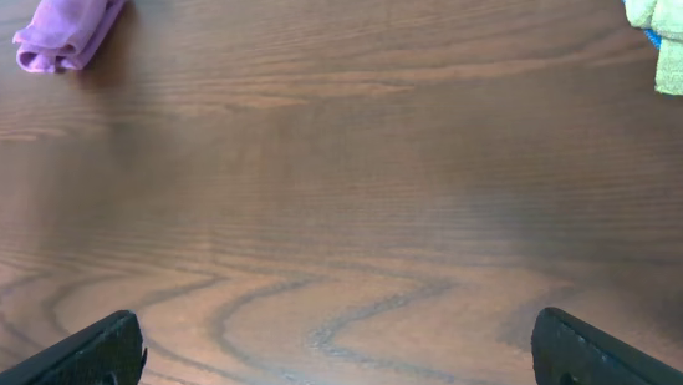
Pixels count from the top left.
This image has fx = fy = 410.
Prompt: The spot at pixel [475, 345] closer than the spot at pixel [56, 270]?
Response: yes

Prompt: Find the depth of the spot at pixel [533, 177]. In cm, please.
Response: ~30.9 cm

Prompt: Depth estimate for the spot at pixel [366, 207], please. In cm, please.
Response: ~34.1 cm

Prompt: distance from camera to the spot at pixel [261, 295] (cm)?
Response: ~33.8 cm

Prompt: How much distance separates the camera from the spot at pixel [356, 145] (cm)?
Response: ~37.0 cm

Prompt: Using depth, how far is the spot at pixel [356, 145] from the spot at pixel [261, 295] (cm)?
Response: ~15.6 cm

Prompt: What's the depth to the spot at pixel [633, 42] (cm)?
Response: ~32.7 cm

